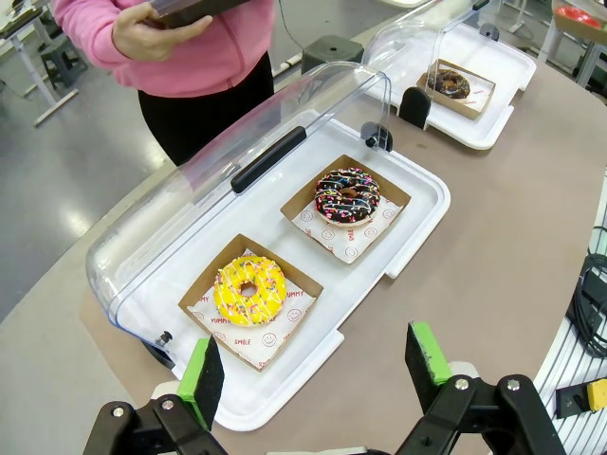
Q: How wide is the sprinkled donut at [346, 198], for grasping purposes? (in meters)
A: Approximately 0.091 meters.
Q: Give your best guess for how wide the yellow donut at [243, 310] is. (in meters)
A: Approximately 0.091 meters.
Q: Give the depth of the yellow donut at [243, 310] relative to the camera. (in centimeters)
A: Approximately 40.9 centimeters.
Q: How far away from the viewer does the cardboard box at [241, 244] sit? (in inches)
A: Approximately 18.2 inches.
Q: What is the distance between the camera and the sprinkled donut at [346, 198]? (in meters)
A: Approximately 0.471 meters.
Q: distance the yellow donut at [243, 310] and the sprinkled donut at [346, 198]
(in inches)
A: Approximately 8.1 inches.
